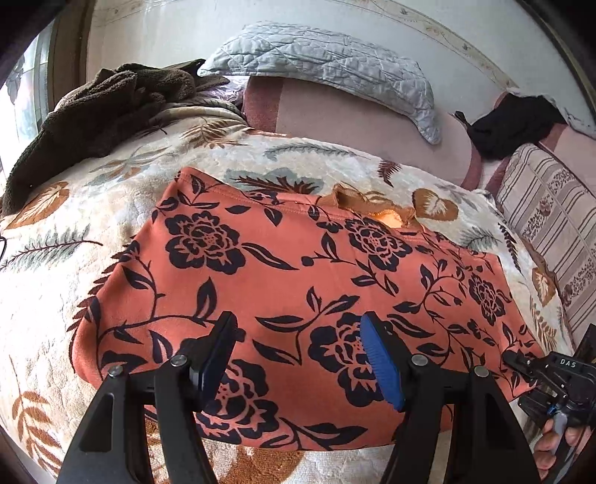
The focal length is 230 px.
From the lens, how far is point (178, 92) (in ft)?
1.352

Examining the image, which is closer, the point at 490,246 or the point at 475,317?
the point at 475,317

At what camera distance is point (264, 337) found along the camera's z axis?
14.1 centimetres

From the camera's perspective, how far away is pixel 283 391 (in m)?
0.117

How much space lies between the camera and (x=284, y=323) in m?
0.152

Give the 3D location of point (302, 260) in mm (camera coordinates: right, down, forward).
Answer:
(5, 4, 196)

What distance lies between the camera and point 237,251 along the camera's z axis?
0.611ft

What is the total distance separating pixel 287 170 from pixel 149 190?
0.216m

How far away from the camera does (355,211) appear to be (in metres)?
0.290

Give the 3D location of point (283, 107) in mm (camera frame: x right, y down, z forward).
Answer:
(-34, -376, 491)

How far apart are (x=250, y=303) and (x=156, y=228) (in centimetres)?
10.8

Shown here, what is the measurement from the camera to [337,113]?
0.494m

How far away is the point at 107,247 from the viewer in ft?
0.552

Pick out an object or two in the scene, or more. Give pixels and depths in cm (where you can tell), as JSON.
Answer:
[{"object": "pink bolster", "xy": [357, 123], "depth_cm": 50.7}, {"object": "striped cushion", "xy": [551, 231]}, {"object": "dark brown fleece", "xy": [111, 100]}, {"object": "black cloth", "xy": [513, 126]}, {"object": "leaf-patterned blanket", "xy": [56, 231]}, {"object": "grey quilted pillow", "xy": [328, 67], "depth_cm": 37.7}]

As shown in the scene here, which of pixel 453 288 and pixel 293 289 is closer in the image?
pixel 293 289

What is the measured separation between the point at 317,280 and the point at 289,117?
1.619ft

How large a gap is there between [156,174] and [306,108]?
41.3 cm
